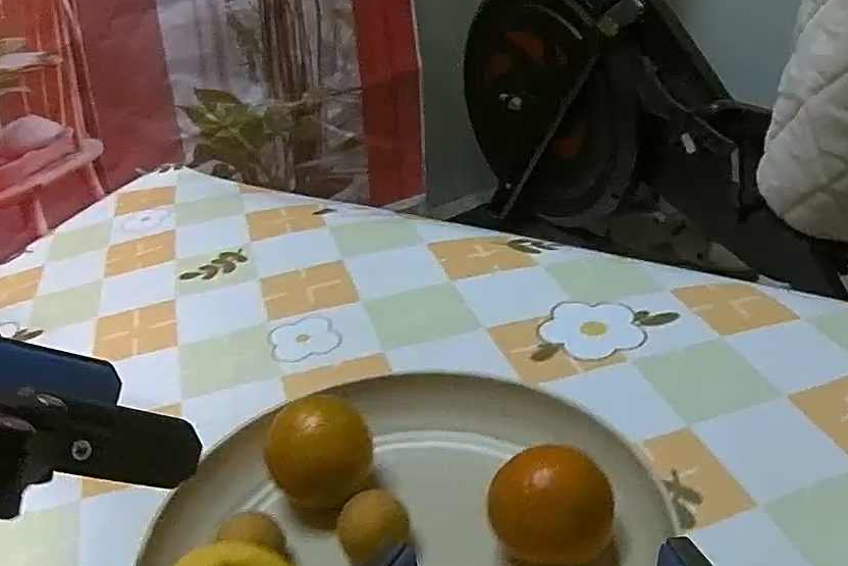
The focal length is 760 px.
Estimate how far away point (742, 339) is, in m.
0.397
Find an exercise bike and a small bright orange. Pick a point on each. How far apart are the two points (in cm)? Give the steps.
Exercise bike: at (591, 95), depth ≈ 118.4 cm
Small bright orange: at (546, 495), depth ≈ 25.5 cm
Difference in the image plane ≈ 50.8 cm
Depth difference = 118.4 - 25.5 = 92.9 cm
Straight-line distance = √(difference in the image plane² + depth difference²) = √(50.8² + 92.9²) = 105.9 cm
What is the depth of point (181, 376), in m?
0.378
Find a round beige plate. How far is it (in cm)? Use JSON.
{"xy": [444, 430], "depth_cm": 32.5}
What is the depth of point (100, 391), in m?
0.214
